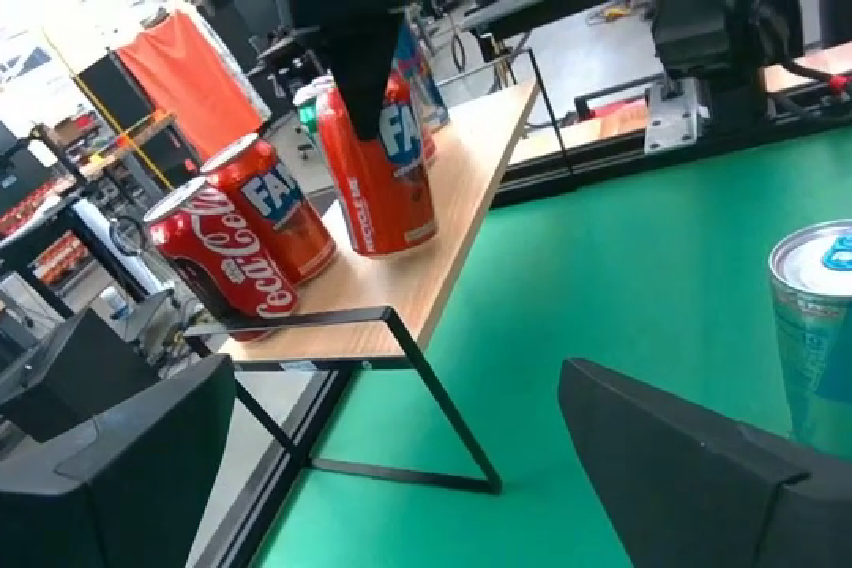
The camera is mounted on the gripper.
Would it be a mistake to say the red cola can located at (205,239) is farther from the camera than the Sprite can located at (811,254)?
No
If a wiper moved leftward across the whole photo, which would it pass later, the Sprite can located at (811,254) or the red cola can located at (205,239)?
The red cola can
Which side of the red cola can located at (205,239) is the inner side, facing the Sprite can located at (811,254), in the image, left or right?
Right
